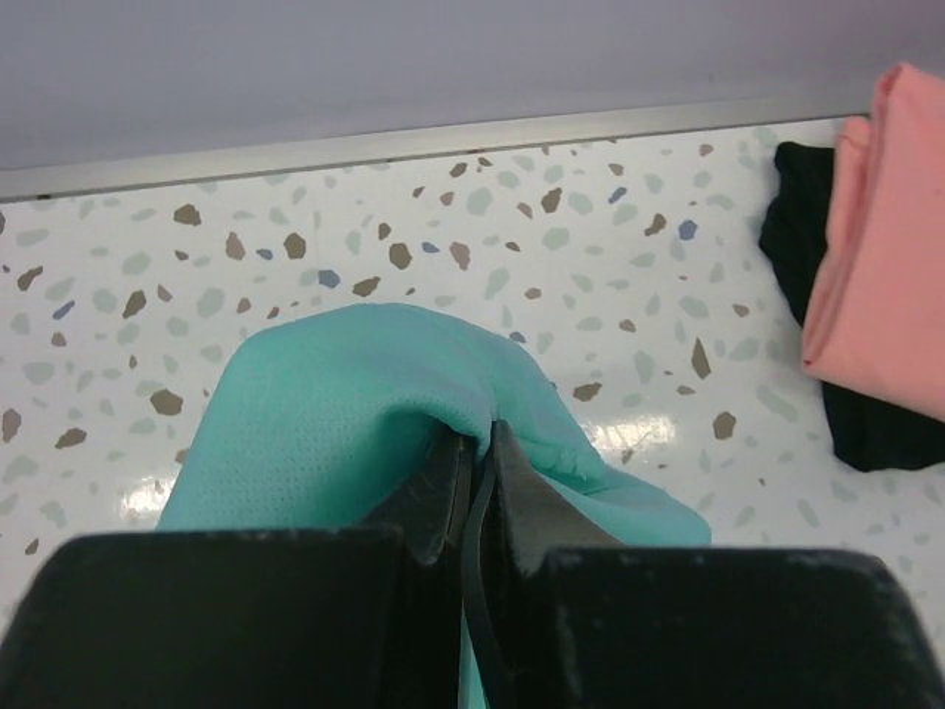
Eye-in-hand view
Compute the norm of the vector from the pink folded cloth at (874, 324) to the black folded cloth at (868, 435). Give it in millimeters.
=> 70 mm
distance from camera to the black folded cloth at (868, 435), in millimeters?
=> 352 mm
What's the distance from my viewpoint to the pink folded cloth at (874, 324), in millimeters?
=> 331 mm
